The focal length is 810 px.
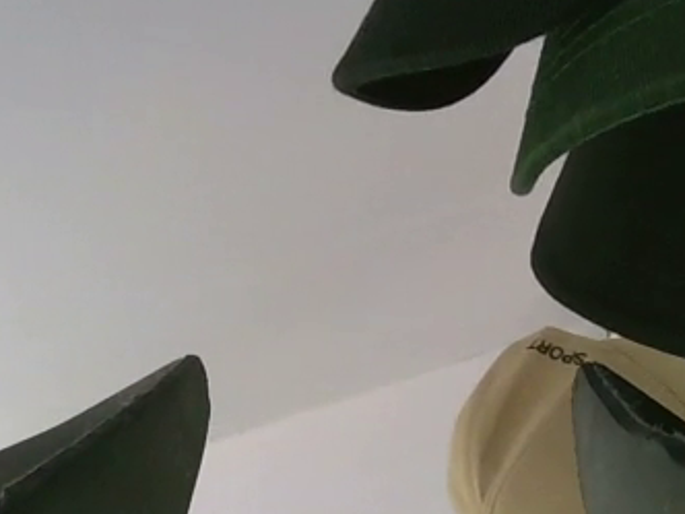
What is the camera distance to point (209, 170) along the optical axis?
2.058 feet

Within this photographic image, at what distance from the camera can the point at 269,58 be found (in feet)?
1.77

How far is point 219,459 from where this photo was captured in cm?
110.6

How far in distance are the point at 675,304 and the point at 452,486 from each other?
382 mm

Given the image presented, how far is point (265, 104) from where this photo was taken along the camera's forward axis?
0.58 meters

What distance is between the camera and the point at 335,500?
3.462 feet

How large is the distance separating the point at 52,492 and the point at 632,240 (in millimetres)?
164

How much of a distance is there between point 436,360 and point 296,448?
224mm

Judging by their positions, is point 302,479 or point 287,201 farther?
point 302,479

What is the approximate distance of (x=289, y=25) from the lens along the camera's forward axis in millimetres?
518

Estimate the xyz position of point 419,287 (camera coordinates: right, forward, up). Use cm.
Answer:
(8.7, 89.5, -3.5)

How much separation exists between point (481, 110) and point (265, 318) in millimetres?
339

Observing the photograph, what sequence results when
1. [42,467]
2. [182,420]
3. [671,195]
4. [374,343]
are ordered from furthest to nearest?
1. [374,343]
2. [671,195]
3. [182,420]
4. [42,467]

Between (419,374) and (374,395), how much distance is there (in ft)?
0.22

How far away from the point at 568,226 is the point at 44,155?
1.431 feet

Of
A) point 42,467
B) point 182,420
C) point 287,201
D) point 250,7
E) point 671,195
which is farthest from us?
point 287,201

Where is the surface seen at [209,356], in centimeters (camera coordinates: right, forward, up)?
(-14.3, 89.7, -10.9)

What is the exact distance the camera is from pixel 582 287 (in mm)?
216

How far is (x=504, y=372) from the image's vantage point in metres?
0.56

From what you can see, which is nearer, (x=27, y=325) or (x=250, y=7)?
(x=250, y=7)

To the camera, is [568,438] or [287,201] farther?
[287,201]

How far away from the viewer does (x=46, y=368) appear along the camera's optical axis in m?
0.83

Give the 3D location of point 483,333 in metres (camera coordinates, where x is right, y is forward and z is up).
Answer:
(0.187, 1.053, -0.101)
